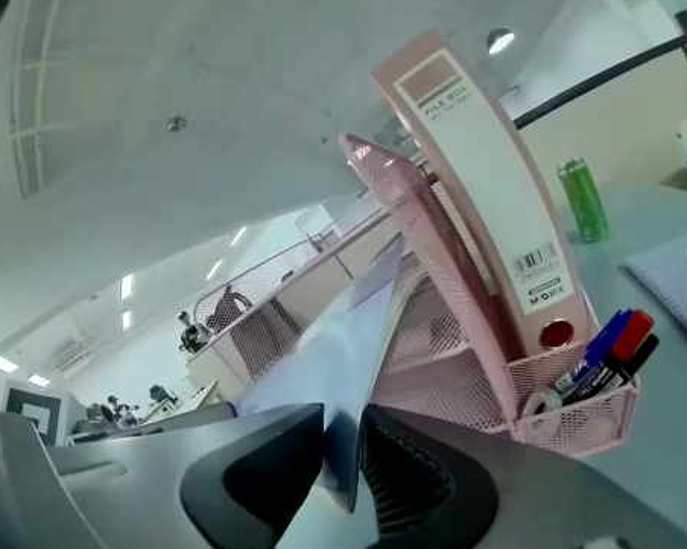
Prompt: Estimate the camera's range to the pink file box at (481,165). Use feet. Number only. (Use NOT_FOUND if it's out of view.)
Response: 0.4

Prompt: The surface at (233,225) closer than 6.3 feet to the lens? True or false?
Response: false

